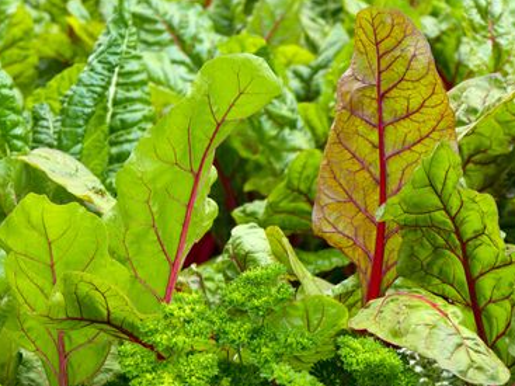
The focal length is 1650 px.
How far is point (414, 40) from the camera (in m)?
1.608
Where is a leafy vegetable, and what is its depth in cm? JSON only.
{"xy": [378, 141], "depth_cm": 164.5}
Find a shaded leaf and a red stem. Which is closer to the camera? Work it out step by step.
Shaded leaf: at (432, 334), depth ≈ 149.0 cm
Red stem: at (383, 194), depth ≈ 165.8 cm
Depths: 149.0 < 165.8
Closer: shaded leaf
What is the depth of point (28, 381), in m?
1.652
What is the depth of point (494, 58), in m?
2.076
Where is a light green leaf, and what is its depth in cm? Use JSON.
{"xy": [184, 170], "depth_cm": 159.0}
